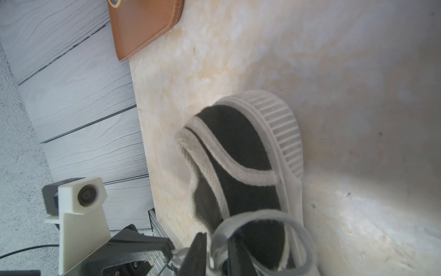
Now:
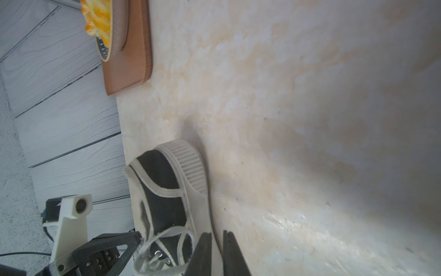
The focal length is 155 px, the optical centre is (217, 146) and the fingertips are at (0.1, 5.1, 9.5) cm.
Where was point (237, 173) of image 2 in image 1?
[360, 152]
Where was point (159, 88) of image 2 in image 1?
[195, 31]
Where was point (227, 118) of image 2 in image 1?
[353, 51]
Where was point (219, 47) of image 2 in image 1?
out of view
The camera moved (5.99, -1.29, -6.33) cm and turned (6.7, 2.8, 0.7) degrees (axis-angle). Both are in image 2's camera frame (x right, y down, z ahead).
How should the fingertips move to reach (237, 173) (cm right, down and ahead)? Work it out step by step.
Same point in image 1: (360, 152)
Lens distortion: small
Corrected for the turn = (360, 152) rotated by (-6.7, -2.8, -0.7) degrees = (348, 168)
Parallax in x = 348 - 237 = 111 px
Pixels from centre = 348 - 217 = 131 px
Depth = (focal length × move right - pixels from centre × move ahead) / parallax = (155 × 5.99 - 131 × (-6.33)) / 111 = (928.45 - (-829.23)) / 111 = 1757.68 / 111 = 15.8 cm
Right of the camera ≈ 2.1 cm
Down from the camera ≈ 2.6 cm
From the fingertips = (right, down, depth) - fingertips = (2.1, 2.6, 15.8) - (0.1, 5.1, 9.5) = (2.0, -2.5, 6.3) cm
Would the fingertips close on that exact spot? no
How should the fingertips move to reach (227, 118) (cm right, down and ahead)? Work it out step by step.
Same point in image 1: (353, 51)
Lens distortion: small
Corrected for the turn = (353, 51) rotated by (-6.7, -2.8, -0.7) degrees = (332, 76)
Parallax in x = 332 - 227 = 105 px
Pixels from centre = 332 - 217 = 115 px
Depth = (focal length × move right - pixels from centre × move ahead) / parallax = (155 × 5.99 - 115 × (-6.33)) / 105 = (928.45 - (-727.95)) / 105 = 1656.4 / 105 = 15.8 cm
Right of the camera ≈ 1.1 cm
Down from the camera ≈ -2.7 cm
From the fingertips = (right, down, depth) - fingertips = (1.1, -2.7, 15.8) - (0.1, 5.1, 9.5) = (1.0, -7.8, 6.3) cm
Would the fingertips close on that exact spot? no
